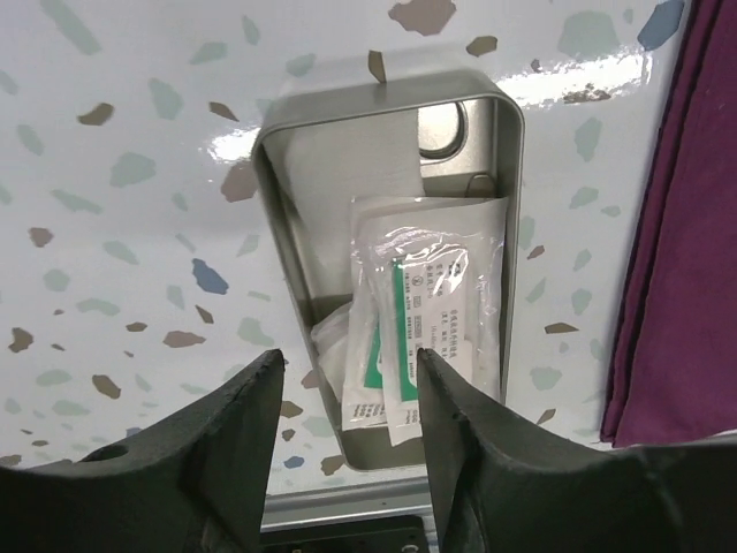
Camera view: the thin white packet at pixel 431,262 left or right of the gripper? Right
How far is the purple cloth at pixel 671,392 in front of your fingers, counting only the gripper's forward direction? 4.2 centimeters
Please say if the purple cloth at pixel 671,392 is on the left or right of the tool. Right
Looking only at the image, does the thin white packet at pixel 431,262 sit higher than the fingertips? Yes
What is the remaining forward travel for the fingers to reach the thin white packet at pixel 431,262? 4.6 centimeters
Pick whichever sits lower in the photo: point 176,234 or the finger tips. The finger tips
